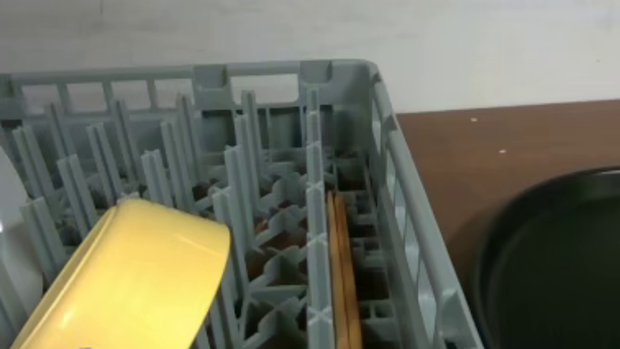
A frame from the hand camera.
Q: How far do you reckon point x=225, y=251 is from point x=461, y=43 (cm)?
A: 46.7 cm.
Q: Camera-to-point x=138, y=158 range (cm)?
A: 50.1 cm.
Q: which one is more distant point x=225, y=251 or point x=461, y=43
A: Point x=461, y=43.
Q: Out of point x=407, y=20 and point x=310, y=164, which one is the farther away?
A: Point x=407, y=20.
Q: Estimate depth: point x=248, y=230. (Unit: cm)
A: 39.1 cm.
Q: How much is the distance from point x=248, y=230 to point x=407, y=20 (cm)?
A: 32.9 cm.
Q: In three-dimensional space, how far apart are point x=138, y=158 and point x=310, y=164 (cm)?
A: 19.8 cm.
